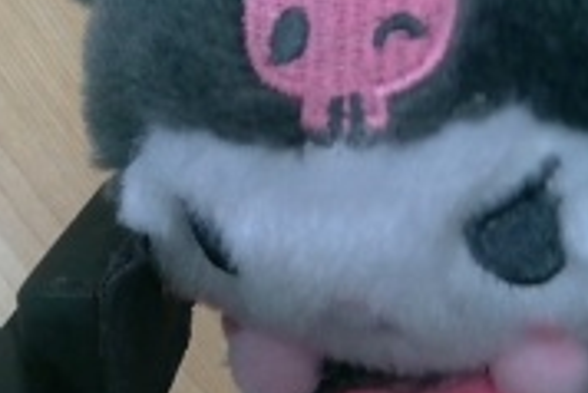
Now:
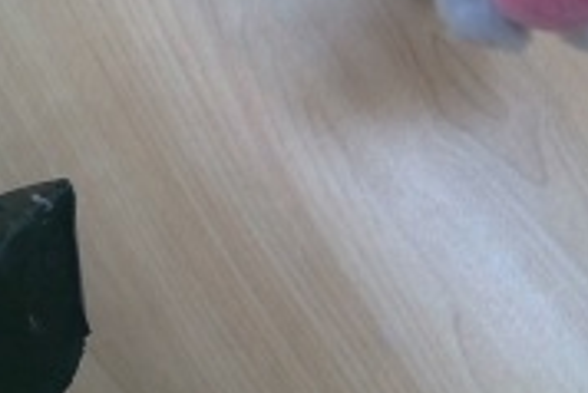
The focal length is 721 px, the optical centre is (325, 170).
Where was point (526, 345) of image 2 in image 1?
hidden
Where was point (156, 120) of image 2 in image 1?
hidden
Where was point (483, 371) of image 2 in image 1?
hidden
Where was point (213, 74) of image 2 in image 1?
hidden
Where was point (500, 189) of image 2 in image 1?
hidden
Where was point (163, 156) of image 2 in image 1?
hidden
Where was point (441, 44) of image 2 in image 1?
hidden
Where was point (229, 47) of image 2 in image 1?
hidden
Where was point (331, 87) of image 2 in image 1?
hidden
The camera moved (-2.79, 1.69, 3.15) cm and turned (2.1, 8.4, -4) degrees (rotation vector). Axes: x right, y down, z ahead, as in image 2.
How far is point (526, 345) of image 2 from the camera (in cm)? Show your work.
Same point in image 1: hidden, so can't triangulate
Estimated depth ≈ 23.3 cm
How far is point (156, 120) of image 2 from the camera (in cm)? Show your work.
Same point in image 1: hidden, so can't triangulate
Estimated depth ≈ 22.8 cm
